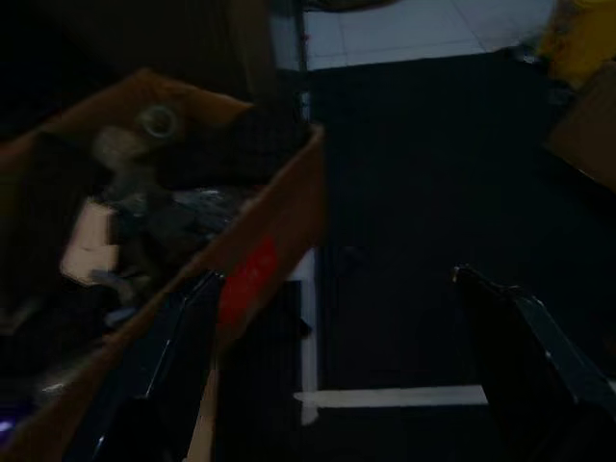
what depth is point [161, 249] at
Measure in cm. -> 35.7
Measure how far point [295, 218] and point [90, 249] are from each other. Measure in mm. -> 218
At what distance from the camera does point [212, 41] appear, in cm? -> 62.5
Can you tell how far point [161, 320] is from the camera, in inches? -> 3.2
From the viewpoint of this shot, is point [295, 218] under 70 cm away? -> yes
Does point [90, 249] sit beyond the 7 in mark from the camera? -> yes
